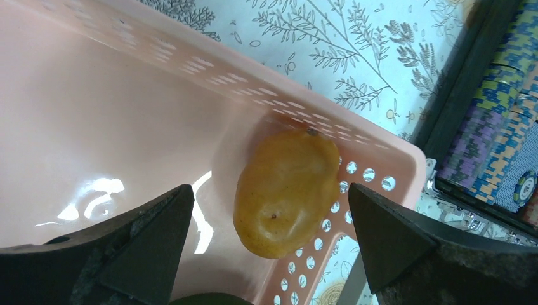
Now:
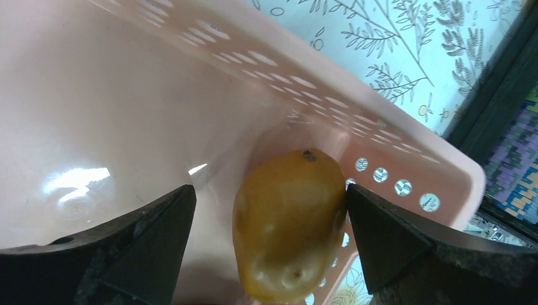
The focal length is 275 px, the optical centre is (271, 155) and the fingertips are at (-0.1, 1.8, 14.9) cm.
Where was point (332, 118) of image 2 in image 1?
[305, 122]
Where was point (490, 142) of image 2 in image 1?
[449, 136]
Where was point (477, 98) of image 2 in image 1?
[437, 100]
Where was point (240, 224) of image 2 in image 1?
[241, 201]
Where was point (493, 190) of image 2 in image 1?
[459, 178]
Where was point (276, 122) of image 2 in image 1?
[263, 130]
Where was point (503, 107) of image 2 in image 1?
[457, 106]
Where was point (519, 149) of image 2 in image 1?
[475, 140]
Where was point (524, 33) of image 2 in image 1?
[467, 43]
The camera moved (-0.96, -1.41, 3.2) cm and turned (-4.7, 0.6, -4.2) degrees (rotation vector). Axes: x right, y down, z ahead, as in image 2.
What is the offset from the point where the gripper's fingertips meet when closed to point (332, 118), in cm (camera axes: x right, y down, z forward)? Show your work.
Same point in image 1: (305, 122)
Lens distortion: small
Corrected for the turn = (305, 122) rotated by (4.7, -0.6, 4.2) degrees = (306, 101)
Disparity in x = 306 − 332 = -26 px
Pixels from centre = 306 − 271 = 35 px
Depth = (focal length × move right − pixels from centre × move ahead) ÷ disparity = (275 × (-0.96) − 35 × 3.2) ÷ (-26) = (-264 − 112) ÷ (-26) = -376 ÷ (-26) = 14.5 cm
Right of the camera = (x − centre x) × depth ÷ focal length = (332 − 271) × 14.5 ÷ 275 = 3.2 cm
Down from the camera = (y − centre y) × depth ÷ focal length = (118 − 155) × 14.5 ÷ 275 = -2.0 cm
Offset = (right, down, depth) − fingertips = (3.2, -2.0, 14.5) − (-0.1, 1.8, 14.9) = (3.3, -3.8, -0.4) cm
Between the fingers? no
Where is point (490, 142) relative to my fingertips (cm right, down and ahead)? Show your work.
Same point in image 1: (449, 136)
Lens distortion: small
Corrected for the turn = (449, 136) rotated by (4.7, -0.6, 4.2) degrees = (448, 126)
Disparity in x = 448 − 490 = -42 px
Pixels from centre = 448 − 271 = 177 px
Depth = (focal length × move right − pixels from centre × move ahead) ÷ disparity = (275 × (-0.96) − 177 × 3.2) ÷ (-42) = (-264 − 566.4) ÷ (-42) = -830.4 ÷ (-42) = 19.8 cm
Right of the camera = (x − centre x) × depth ÷ focal length = (490 − 271) × 19.8 ÷ 275 = 15.8 cm
Down from the camera = (y − centre y) × depth ÷ focal length = (142 − 155) × 19.8 ÷ 275 = -0.9 cm
Offset = (right, down, depth) − fingertips = (15.8, -0.9, 19.8) − (-0.1, 1.8, 14.9) = (15.9, -2.7, 4.9) cm
Between the fingers? no
